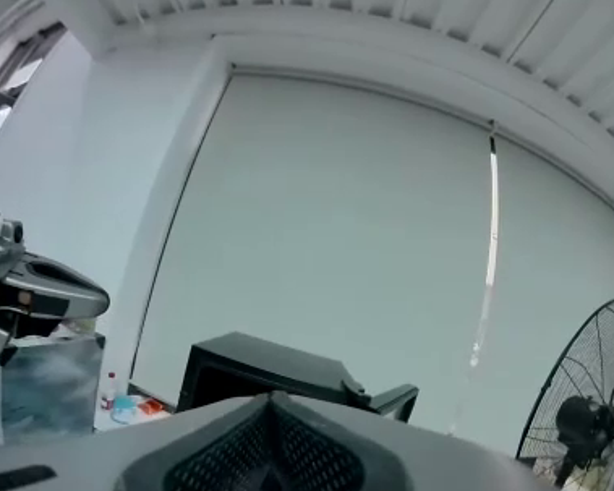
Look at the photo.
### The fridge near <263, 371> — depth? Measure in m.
about 0.432 m

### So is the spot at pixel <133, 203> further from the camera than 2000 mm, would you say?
no

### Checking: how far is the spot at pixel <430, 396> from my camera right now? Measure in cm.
about 98.8 cm

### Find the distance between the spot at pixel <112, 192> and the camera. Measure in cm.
about 95.5 cm

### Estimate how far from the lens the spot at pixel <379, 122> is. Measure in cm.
about 127.4 cm

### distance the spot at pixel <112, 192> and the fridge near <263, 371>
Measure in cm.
about 111.7 cm

